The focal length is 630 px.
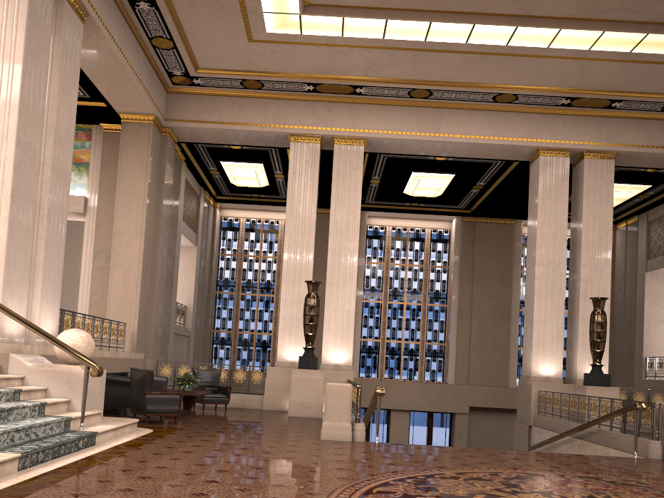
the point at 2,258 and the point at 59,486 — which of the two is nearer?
the point at 59,486

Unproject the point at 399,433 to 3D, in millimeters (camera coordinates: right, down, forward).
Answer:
(2221, 6041, 20104)

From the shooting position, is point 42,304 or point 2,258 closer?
point 2,258

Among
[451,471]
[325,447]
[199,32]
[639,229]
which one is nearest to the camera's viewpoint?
[451,471]

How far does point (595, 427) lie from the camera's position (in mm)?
10614

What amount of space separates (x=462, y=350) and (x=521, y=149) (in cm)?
800

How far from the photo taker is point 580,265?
1456cm

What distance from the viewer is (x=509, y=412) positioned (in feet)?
67.9

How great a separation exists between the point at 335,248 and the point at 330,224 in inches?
22.5

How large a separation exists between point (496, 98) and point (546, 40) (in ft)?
7.92

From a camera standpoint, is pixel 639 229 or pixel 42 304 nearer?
pixel 42 304

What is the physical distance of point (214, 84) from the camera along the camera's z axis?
14.7 meters

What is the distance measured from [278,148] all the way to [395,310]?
810cm

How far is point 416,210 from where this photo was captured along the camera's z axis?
21418mm

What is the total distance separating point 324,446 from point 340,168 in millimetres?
8242

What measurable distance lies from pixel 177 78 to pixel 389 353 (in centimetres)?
1143

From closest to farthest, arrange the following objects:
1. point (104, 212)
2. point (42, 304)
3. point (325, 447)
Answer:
1. point (325, 447)
2. point (42, 304)
3. point (104, 212)

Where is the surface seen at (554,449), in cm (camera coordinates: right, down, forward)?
(441, 394, 1210)

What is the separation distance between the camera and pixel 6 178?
8.07 m

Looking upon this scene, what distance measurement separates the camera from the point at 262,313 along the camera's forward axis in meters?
21.6

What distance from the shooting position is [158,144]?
1477 centimetres

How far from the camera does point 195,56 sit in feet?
44.7

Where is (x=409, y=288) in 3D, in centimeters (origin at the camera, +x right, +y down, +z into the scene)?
(268, 139, 2179)
